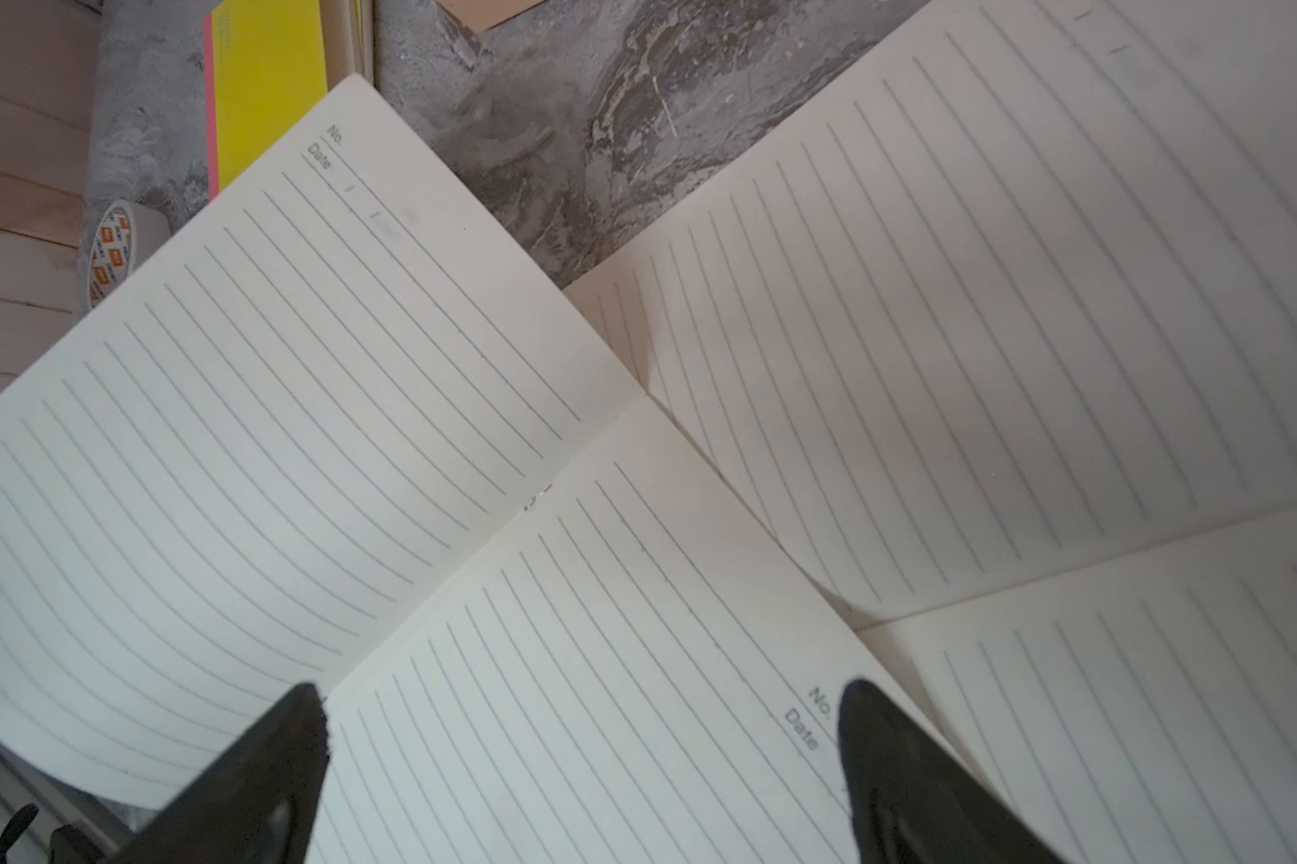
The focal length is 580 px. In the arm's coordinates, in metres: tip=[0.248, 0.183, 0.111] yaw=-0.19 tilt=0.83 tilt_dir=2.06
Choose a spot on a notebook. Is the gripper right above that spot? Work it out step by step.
Notebook: at (1048, 377)
Going straight down, the gripper lands at: (769, 612)
Gap right in the picture ≈ 0.070 m
Gap up in the picture ≈ 0.060 m
Picture right, in the arm's axes = (cos(yaw), sin(yaw)) = (cos(-0.19), sin(-0.19)) = (0.982, -0.189)
Picture up, in the arm's axes = (-sin(yaw), cos(yaw)) = (0.189, 0.982)
Move = gap right × picture right + gap up × picture up = 0.070 × (0.982, -0.189) + 0.060 × (0.189, 0.982) = (0.080, 0.046) m
Target = tip + move = (0.248, 0.183) + (0.080, 0.046) = (0.328, 0.229) m
Distance to move = √(0.080² + 0.046²) = 0.092 m
Lined up (within 0.02 m)? 0.092 ≥ 0.02, so no
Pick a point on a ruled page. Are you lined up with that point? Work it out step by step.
Ruled page: at (1043, 316)
Going straight down, the gripper lands at: (769, 612)
Gap right in the picture ≈ 0.070 m
Gap up in the picture ≈ 0.075 m
Picture right, in the arm's axes = (cos(yaw), sin(yaw)) = (cos(-0.19), sin(-0.19)) = (0.982, -0.189)
Picture up, in the arm's axes = (-sin(yaw), cos(yaw)) = (0.189, 0.982)
Move = gap right × picture right + gap up × picture up = 0.070 × (0.982, -0.189) + 0.075 × (0.189, 0.982) = (0.083, 0.060) m
Target = tip + move = (0.248, 0.183) + (0.083, 0.060) = (0.331, 0.243) m
Distance to move = √(0.083² + 0.060²) = 0.102 m
Lined up (within 0.02 m)? 0.102 ≥ 0.02, so no
